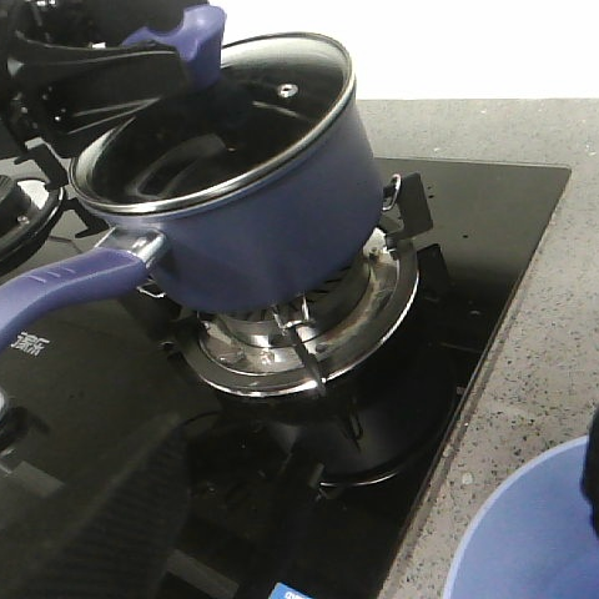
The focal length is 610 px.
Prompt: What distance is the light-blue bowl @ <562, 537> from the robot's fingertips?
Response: I estimate 0.166 m.

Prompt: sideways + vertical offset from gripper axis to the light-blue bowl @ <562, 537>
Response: It's 0.070 m right and 0.113 m down in the gripper's frame.

